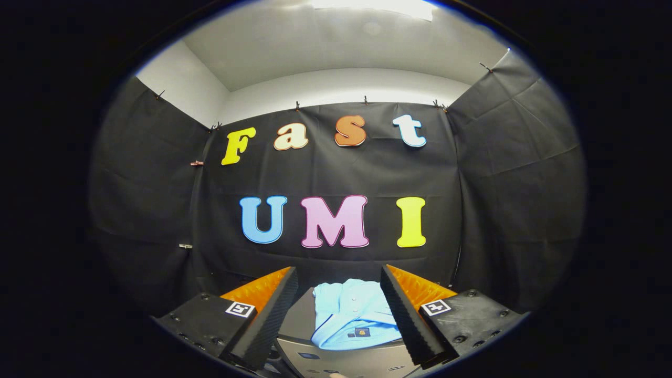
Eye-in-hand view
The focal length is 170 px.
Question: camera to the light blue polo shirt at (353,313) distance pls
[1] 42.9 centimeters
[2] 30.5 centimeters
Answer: [2]

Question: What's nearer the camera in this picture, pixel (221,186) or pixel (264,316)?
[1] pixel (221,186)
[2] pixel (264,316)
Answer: [2]

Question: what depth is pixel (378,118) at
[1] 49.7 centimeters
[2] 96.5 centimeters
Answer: [2]

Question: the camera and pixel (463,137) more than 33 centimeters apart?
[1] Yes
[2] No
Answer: [1]

